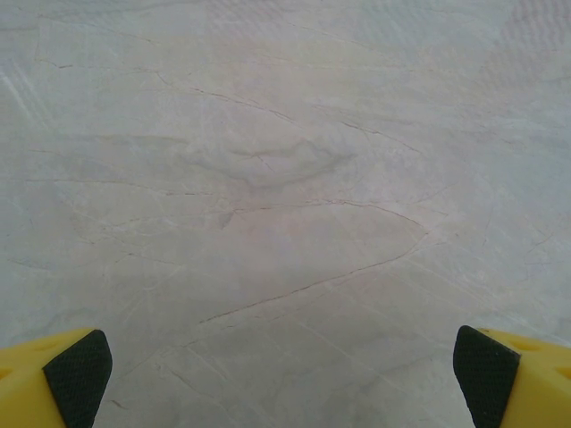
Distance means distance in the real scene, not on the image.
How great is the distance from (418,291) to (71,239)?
0.163m

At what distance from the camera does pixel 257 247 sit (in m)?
0.168

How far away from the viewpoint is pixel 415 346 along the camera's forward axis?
0.145m

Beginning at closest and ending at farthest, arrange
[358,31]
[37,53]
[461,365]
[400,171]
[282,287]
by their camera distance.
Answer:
[461,365] < [282,287] < [400,171] < [37,53] < [358,31]

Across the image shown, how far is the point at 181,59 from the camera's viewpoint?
0.844ft

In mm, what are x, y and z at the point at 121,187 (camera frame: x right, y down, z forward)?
(-87, -14, 184)

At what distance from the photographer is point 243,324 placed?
14.5cm

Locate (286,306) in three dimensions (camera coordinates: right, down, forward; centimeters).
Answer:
(0.0, 4.0, 15.1)

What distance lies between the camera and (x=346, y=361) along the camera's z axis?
0.139 metres

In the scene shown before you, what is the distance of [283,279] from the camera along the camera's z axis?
0.521ft

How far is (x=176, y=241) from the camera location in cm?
16.7

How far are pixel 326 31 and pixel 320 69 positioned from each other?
0.192 feet

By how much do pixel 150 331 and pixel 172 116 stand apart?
5.31 inches

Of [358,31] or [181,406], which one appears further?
[358,31]

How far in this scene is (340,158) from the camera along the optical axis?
8.13 inches

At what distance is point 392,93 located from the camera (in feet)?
0.815

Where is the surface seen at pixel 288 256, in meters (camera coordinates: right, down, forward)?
(0.001, 0.020, 0.166)

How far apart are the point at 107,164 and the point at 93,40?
139mm

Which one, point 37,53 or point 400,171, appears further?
point 37,53

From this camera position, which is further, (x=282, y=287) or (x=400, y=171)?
(x=400, y=171)

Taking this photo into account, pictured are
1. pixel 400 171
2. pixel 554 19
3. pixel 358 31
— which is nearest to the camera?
pixel 400 171

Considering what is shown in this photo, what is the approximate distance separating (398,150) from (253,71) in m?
0.119

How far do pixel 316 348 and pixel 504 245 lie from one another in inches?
4.37
